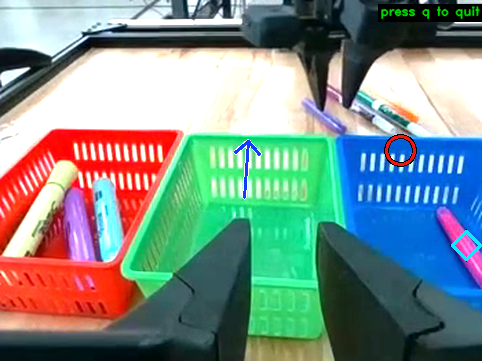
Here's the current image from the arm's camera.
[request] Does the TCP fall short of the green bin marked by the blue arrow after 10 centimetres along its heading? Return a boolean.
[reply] True
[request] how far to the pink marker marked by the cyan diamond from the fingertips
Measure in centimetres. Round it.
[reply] Around 23 centimetres, I'd say.
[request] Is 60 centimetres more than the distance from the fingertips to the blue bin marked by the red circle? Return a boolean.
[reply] True
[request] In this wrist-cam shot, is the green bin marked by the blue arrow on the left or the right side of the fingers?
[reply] The answer is left.
